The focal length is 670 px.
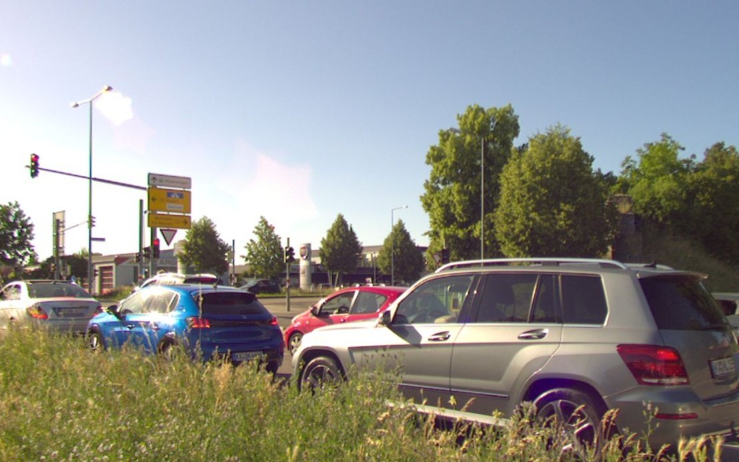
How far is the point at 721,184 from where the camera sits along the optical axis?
38645mm

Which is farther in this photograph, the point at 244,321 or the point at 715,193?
the point at 715,193

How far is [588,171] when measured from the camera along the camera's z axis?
28.6m

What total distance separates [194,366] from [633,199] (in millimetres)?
32895

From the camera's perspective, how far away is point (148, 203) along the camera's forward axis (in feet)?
93.0

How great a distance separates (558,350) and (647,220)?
33511mm

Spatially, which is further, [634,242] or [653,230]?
[653,230]

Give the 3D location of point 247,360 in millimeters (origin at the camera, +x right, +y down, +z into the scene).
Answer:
(-1699, 1748, 9209)

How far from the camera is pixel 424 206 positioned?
46278mm

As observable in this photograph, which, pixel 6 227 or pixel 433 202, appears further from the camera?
pixel 6 227

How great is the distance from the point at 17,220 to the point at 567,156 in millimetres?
66322

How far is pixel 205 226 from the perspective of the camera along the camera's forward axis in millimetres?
70175

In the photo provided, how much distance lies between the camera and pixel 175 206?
29116 millimetres

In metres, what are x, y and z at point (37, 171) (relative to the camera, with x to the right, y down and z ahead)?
(-12.64, -2.19, 25.38)

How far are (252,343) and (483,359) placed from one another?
4840 millimetres

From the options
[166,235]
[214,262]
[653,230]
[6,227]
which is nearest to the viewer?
[166,235]

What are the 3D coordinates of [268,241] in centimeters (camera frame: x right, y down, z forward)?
(-1133, 120, 7502)

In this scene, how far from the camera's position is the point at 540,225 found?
1024 inches

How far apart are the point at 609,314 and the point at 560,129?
24323 millimetres

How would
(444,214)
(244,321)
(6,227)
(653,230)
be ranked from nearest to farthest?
(244,321) < (653,230) < (444,214) < (6,227)

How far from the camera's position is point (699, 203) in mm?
37320

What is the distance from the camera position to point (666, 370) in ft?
15.1

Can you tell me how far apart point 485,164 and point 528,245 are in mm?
17567
